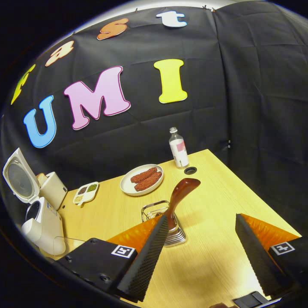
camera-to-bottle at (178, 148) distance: 538 millimetres.
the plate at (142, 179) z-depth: 579 millimetres.
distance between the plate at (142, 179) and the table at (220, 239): 411 millimetres.
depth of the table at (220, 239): 228 millimetres.
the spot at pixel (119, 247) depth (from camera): 75 millimetres.
